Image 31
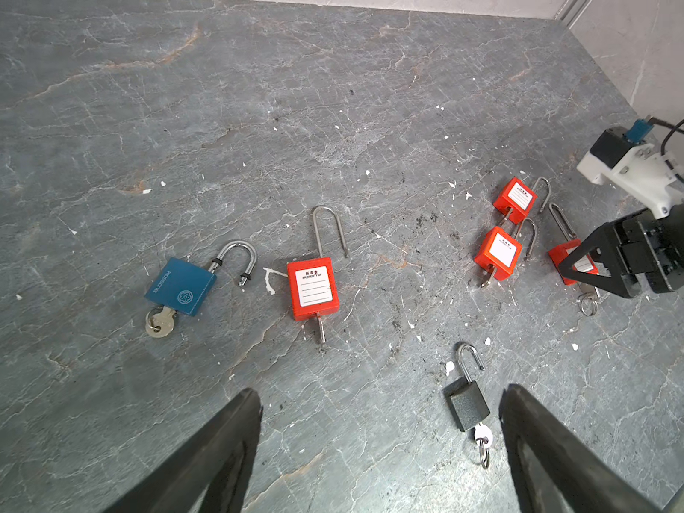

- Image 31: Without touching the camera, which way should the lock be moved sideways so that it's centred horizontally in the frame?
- left
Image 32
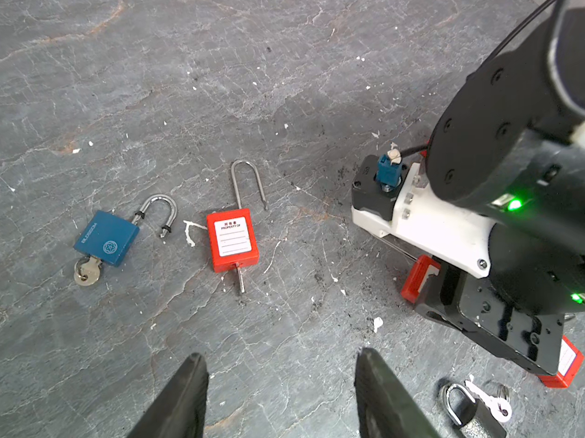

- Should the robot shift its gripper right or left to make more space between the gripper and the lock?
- left
